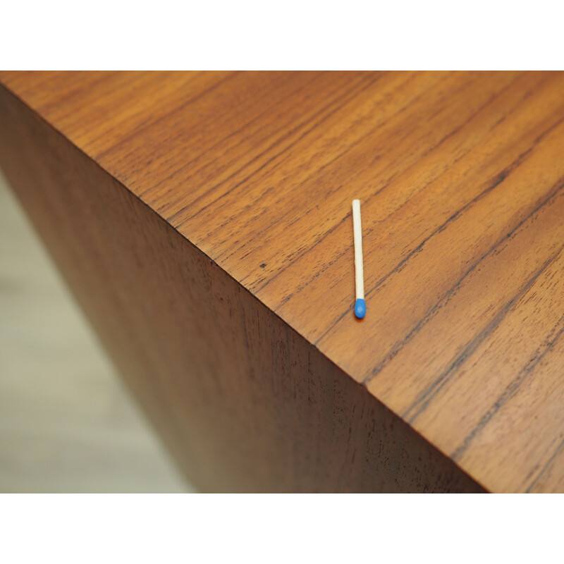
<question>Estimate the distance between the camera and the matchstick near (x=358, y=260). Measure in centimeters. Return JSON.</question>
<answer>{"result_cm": 24.8}</answer>
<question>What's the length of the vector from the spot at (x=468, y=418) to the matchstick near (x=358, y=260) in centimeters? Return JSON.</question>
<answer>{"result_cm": 5.8}</answer>
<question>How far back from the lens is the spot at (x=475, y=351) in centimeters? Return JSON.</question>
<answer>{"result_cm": 23.1}</answer>
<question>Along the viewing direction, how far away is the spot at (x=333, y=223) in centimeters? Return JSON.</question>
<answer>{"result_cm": 26.1}</answer>
